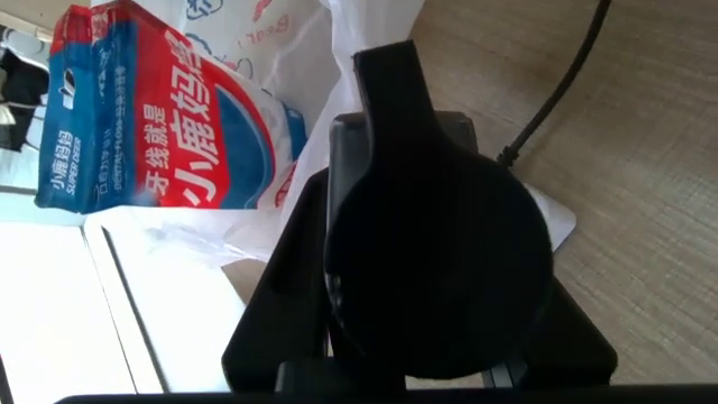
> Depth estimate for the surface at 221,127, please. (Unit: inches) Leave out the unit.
10.7
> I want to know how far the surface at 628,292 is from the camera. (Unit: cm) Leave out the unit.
17.2
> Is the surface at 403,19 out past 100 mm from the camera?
yes
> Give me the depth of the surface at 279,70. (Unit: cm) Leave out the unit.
34.6
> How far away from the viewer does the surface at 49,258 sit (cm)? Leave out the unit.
218.8
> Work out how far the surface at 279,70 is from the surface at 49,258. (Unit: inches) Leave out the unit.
103.0
